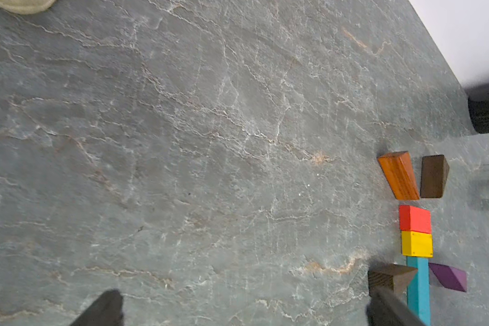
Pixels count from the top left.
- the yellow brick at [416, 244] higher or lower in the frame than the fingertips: higher
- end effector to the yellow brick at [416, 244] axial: 23.0cm
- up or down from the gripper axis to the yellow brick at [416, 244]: down
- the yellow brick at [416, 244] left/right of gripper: right
